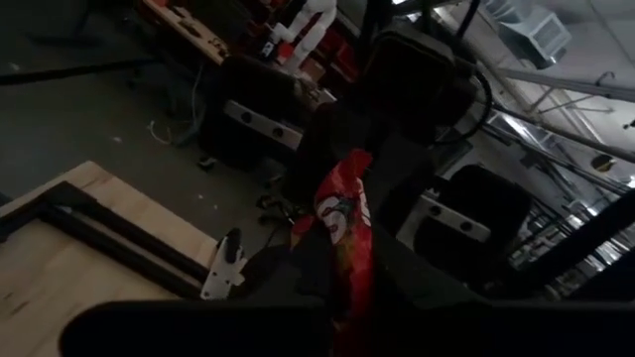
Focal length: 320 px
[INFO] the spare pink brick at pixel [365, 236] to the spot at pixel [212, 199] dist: not in this picture
